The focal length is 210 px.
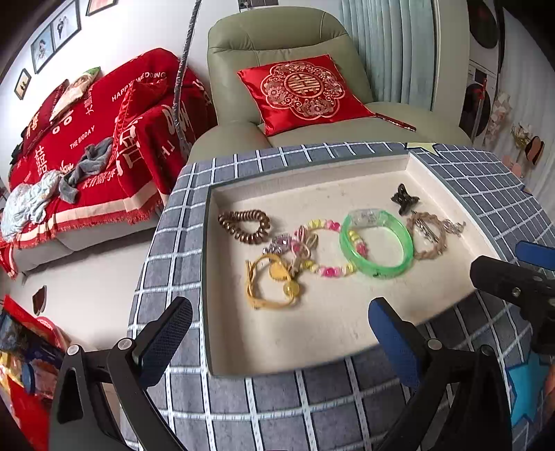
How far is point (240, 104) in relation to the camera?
30.54 inches

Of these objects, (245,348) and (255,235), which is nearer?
(245,348)

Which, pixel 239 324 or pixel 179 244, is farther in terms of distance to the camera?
pixel 179 244

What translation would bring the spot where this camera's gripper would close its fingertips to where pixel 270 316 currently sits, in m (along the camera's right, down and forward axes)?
(-0.008, 0.031, 0.039)

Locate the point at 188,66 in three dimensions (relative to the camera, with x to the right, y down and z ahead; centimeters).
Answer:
(-60.3, -112.4, 97.9)

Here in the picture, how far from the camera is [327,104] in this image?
642 millimetres

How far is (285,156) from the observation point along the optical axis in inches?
13.29

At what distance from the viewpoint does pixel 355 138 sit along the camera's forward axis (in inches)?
21.49

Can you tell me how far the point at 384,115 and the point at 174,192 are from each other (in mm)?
780

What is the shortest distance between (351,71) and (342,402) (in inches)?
45.66

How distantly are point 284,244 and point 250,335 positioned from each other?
0.092m

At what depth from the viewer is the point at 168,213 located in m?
0.275

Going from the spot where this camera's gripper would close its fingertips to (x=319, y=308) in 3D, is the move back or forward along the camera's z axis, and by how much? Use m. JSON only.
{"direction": "forward", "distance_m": 0.039}

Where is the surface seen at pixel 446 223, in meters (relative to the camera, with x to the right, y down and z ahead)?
(0.201, -0.016, 0.200)

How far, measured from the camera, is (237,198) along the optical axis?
26.6cm

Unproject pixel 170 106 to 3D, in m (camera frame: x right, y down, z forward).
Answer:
(-0.468, -0.560, 0.705)

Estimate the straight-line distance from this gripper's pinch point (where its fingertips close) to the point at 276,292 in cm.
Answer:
5.5

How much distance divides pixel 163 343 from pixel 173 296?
0.137m

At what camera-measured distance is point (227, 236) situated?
22.9 centimetres

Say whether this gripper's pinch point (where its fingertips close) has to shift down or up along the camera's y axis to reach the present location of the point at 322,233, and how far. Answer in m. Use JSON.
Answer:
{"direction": "up", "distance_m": 0.039}

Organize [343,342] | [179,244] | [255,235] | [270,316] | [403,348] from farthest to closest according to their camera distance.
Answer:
[179,244]
[255,235]
[270,316]
[343,342]
[403,348]

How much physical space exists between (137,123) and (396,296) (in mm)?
795

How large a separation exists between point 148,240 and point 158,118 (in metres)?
0.694

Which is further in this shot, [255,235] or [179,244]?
[179,244]

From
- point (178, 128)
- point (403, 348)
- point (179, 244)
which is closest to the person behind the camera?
point (403, 348)

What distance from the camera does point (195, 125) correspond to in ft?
3.136

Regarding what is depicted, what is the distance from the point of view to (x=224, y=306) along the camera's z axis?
17.7 cm
